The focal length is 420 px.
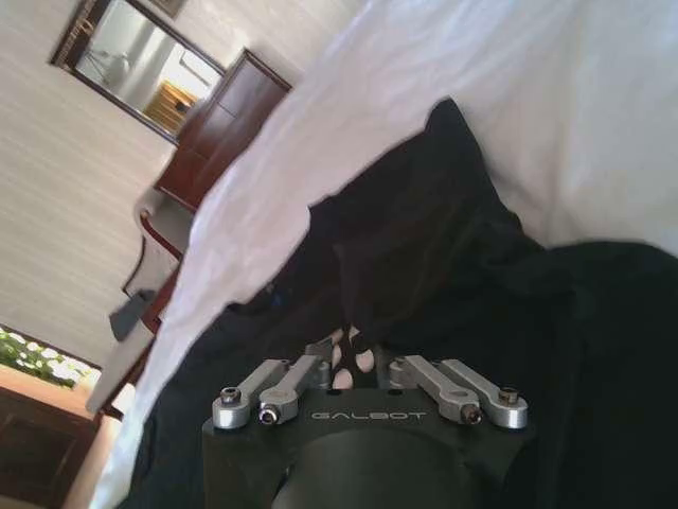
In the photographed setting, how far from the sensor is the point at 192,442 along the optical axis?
1.313 feet

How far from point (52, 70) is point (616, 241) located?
3699 millimetres

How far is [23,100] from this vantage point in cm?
296.3

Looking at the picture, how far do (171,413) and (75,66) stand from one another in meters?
3.279

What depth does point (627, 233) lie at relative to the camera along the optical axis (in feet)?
0.549

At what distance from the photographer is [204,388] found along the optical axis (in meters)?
0.437

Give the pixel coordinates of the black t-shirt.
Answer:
(445, 244)

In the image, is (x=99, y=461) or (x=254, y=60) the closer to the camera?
(x=254, y=60)

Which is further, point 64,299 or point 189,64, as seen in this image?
point 64,299

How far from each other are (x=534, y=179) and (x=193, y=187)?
298.5 centimetres

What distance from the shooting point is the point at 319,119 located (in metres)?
0.728

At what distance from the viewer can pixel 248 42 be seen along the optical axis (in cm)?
300.8

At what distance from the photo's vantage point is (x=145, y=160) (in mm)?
3263

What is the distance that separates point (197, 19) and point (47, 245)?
219.5 cm

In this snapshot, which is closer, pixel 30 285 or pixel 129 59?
pixel 129 59

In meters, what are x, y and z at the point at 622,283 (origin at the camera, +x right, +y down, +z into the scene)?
(0.108, 0.010, 0.154)

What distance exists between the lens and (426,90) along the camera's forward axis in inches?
16.86

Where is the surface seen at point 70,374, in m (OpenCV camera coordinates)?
(-2.780, 1.237, 4.353)
